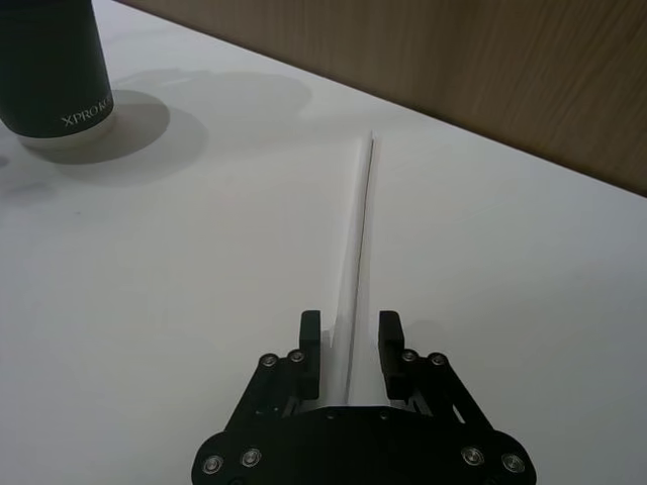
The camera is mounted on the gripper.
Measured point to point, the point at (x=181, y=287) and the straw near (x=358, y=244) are 0.10 m apart.
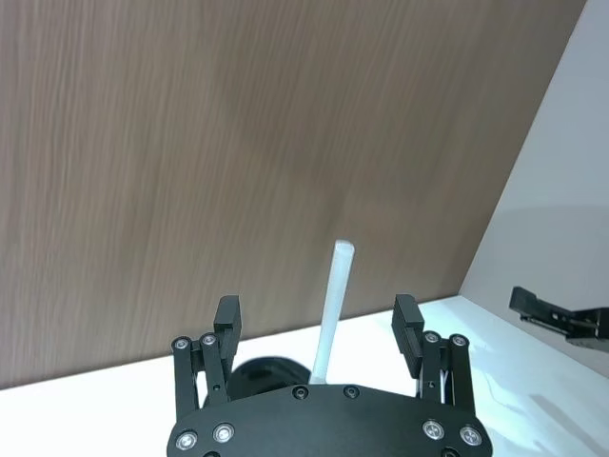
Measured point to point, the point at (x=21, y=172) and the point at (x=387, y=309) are 0.55 m apart.
